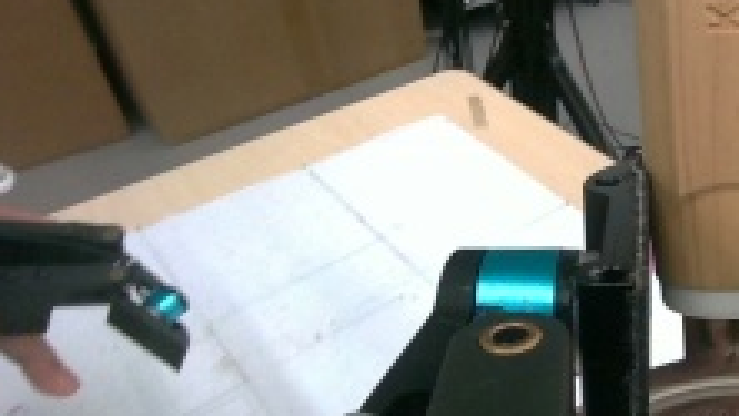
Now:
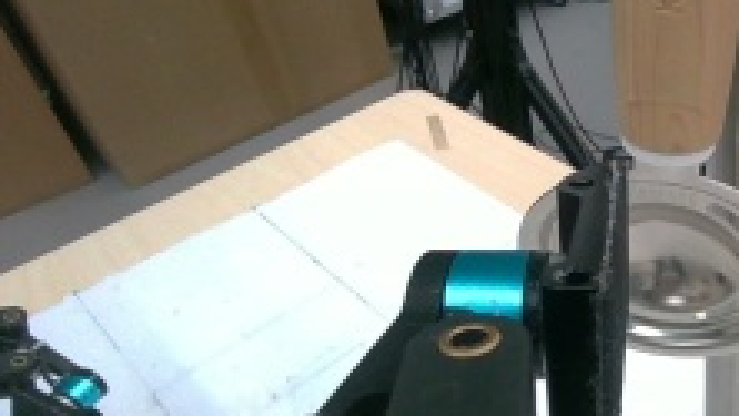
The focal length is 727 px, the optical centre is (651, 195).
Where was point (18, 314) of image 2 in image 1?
[116, 232]
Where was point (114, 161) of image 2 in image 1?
[153, 119]
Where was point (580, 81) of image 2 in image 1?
[608, 79]
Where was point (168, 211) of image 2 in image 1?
[223, 163]
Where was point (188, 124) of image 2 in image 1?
[226, 90]
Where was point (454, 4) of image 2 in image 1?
out of view
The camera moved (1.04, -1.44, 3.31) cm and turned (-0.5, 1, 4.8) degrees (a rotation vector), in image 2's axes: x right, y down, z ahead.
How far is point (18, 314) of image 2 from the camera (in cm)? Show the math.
Same point in image 1: (116, 232)
Lens distortion: too large to triangulate
Estimated depth ≈ 30.0 cm
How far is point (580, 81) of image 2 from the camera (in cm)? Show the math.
Same point in image 1: (608, 79)
Lens distortion: small
With the camera's turn undone = (608, 79) rotated by (0.5, -1, -4.8) degrees = (585, 77)
Shift in x = 585 - 580 = 5 px, too small to triangulate
Estimated depth ≈ 208.7 cm
